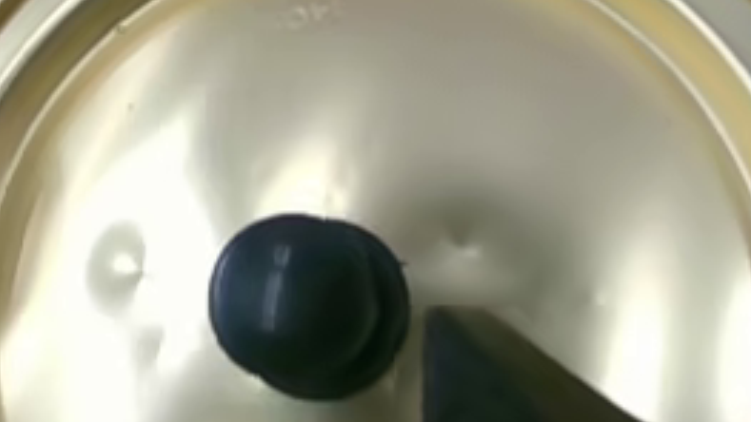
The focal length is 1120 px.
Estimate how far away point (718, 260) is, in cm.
16.5
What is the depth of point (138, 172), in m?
0.194
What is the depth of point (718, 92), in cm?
17.2
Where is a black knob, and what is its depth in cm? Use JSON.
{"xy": [306, 309], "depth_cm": 14.8}
